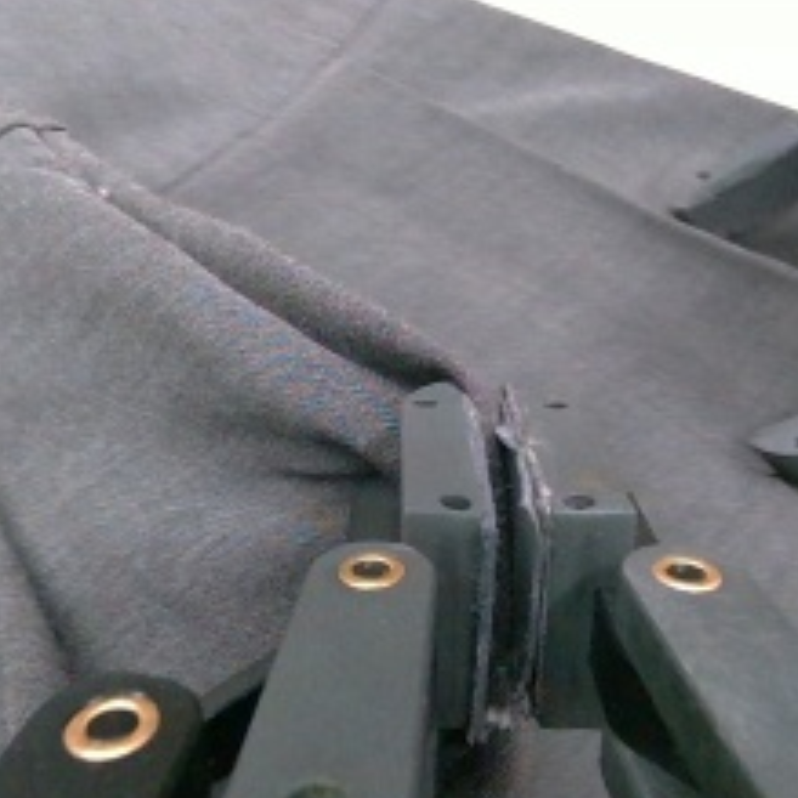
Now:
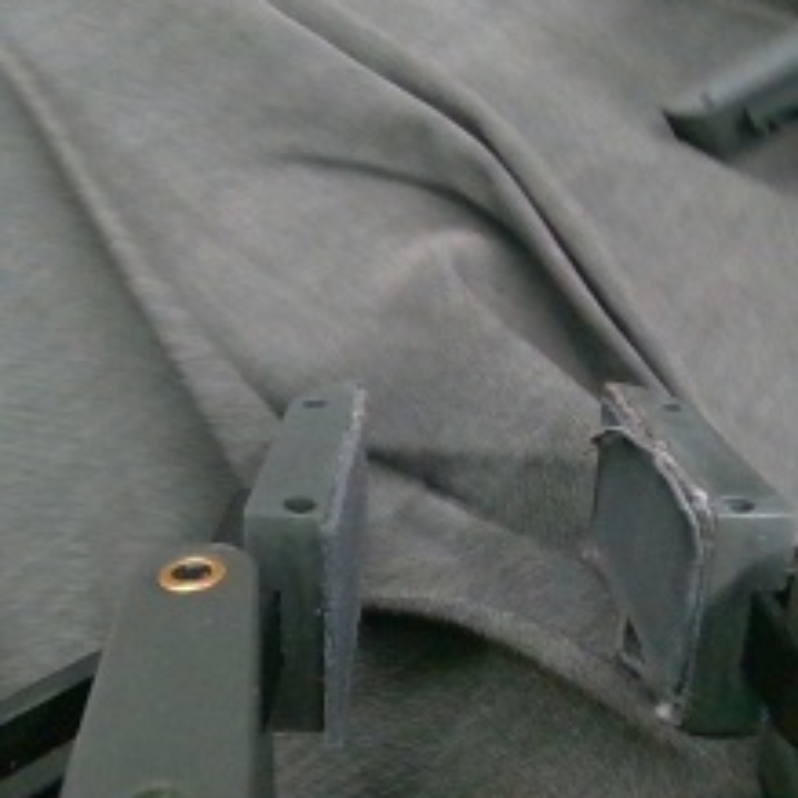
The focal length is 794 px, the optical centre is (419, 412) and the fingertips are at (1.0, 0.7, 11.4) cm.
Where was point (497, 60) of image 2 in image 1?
[550, 363]
